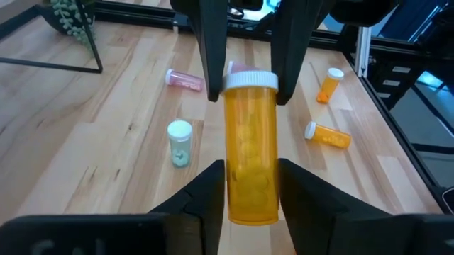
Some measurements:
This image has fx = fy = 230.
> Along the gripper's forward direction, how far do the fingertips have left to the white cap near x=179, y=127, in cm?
about 14.3 centimetres
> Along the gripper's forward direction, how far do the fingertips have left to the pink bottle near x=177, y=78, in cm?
about 29.8 centimetres
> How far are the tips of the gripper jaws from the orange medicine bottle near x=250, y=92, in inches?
about 1.5 inches
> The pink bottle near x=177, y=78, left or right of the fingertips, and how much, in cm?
left 9.9 centimetres
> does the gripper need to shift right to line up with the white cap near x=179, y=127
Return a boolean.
false
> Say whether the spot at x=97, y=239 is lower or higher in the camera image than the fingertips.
lower
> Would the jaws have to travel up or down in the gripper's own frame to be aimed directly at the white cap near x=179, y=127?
down
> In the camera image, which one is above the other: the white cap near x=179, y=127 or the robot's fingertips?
the white cap near x=179, y=127
